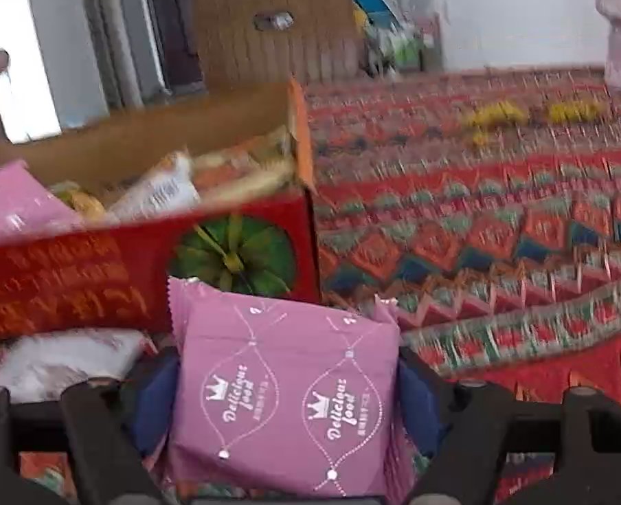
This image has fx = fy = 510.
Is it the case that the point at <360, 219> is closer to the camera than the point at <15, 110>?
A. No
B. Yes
B. Yes
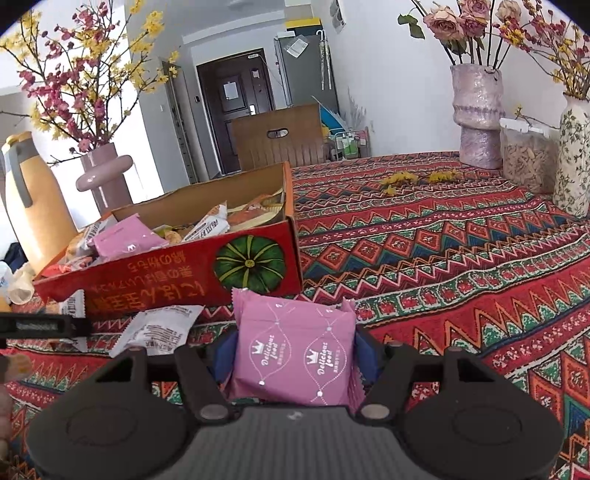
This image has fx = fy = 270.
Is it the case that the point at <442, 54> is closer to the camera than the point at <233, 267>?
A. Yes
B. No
B. No
